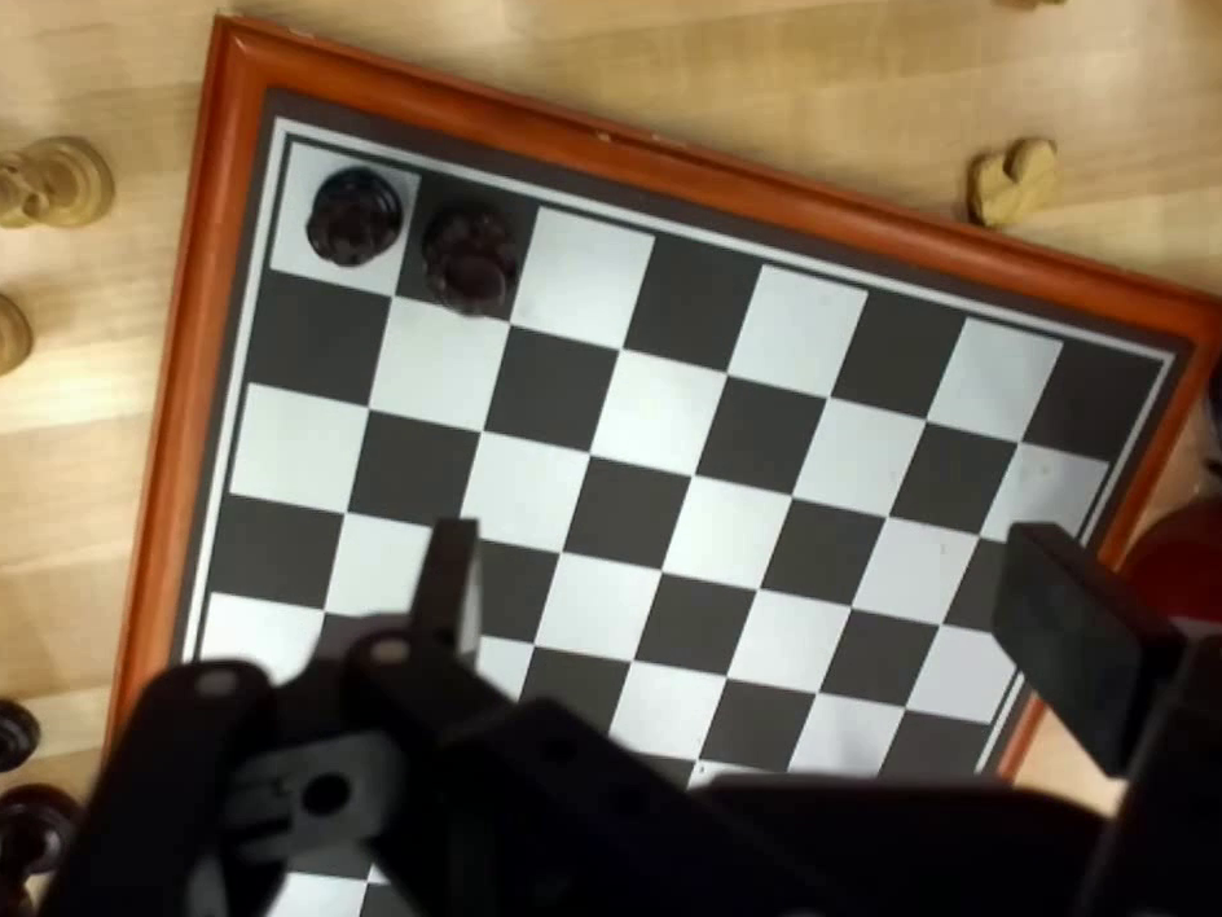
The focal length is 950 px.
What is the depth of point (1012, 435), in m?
0.362
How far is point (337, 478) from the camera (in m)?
0.331
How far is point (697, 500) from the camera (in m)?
0.353
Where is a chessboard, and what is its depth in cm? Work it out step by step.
Location: (777, 384)
Endpoints: (166, 368), (1138, 513)
Span in pixels = √((1138 − 166)² + (513 − 368)²) = 983 px
Actual span ≈ 37.2 cm
Depth = focal length × actual span ÷ span in pixels = 950 × 37.2 ÷ 983 = 36.0 cm
